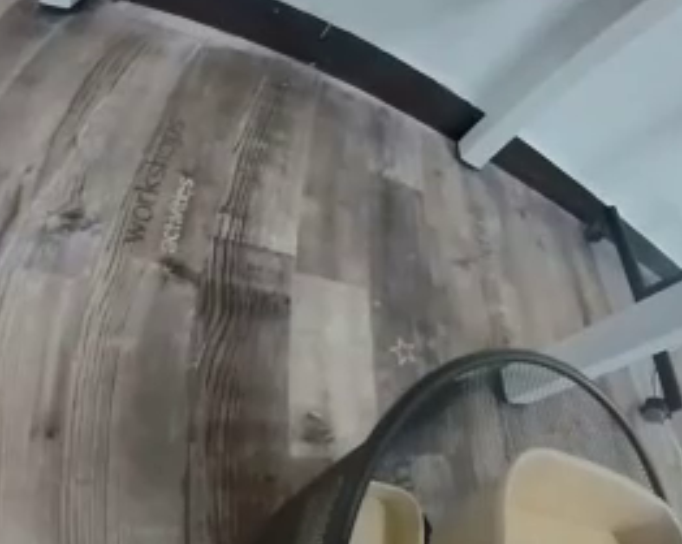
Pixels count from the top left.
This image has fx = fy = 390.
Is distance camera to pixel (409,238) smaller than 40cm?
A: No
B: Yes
A

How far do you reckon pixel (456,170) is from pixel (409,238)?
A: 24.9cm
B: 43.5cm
A

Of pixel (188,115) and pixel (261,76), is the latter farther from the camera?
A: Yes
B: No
A

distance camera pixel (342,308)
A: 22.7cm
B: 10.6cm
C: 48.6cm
C

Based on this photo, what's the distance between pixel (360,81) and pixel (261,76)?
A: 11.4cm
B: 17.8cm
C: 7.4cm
B

